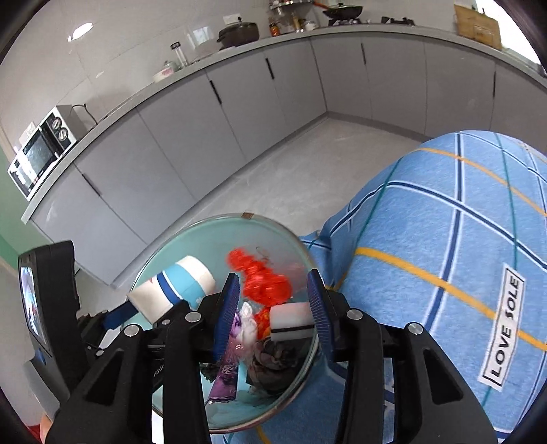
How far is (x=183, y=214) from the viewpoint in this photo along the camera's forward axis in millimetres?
1161

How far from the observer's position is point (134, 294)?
16.4cm

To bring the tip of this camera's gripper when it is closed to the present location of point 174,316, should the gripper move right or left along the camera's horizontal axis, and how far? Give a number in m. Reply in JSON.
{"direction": "left", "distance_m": 0.084}

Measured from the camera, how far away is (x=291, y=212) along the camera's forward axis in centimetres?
105.0

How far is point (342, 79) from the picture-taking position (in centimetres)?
117.1

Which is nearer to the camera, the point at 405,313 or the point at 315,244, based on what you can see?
the point at 405,313

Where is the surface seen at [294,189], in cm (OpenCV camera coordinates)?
(13.0, -19.5, 115.0)

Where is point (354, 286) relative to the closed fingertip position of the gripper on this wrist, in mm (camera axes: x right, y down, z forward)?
(55, 5, 1)

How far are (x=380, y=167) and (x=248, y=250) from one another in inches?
43.62

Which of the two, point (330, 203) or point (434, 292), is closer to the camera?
point (434, 292)

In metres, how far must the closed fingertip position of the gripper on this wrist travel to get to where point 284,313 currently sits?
0.107

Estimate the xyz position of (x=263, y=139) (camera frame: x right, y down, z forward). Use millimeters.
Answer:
(-50, -544, 1277)

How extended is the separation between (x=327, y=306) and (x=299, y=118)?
1.534m

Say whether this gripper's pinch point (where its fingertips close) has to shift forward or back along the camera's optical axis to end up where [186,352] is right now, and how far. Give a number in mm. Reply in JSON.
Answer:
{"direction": "back", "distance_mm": 74}

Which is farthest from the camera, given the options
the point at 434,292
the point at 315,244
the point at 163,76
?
the point at 163,76

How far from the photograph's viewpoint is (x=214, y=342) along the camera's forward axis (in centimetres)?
6.7

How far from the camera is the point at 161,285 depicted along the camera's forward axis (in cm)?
18.1

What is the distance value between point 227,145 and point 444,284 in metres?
1.209

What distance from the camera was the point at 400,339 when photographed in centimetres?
6.5

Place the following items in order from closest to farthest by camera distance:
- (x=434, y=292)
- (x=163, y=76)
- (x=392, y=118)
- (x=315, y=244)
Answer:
(x=434, y=292) → (x=315, y=244) → (x=163, y=76) → (x=392, y=118)

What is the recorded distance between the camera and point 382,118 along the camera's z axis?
3.889ft

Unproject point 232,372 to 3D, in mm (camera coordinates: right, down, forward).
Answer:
(-42, 164, 189)

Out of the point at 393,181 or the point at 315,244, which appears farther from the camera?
the point at 315,244

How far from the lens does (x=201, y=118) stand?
95.3cm

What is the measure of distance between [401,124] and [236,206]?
1.219m

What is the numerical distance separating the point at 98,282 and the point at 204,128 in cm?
130.7

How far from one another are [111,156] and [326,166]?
45.86 inches
